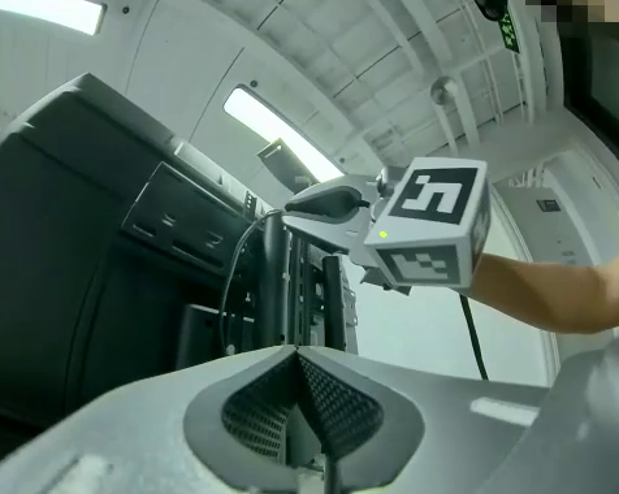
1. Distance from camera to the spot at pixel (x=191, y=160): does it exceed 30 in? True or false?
False
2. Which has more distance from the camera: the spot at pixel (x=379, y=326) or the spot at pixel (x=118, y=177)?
The spot at pixel (x=379, y=326) is farther.
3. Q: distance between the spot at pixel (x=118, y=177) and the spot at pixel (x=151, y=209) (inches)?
Straight line: 5.4 in.
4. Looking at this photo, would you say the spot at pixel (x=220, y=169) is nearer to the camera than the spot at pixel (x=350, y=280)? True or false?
True
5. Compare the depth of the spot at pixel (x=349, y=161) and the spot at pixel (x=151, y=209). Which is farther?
I think the spot at pixel (x=349, y=161).
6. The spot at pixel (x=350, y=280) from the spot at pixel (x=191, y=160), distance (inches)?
About 66.2 in apart.
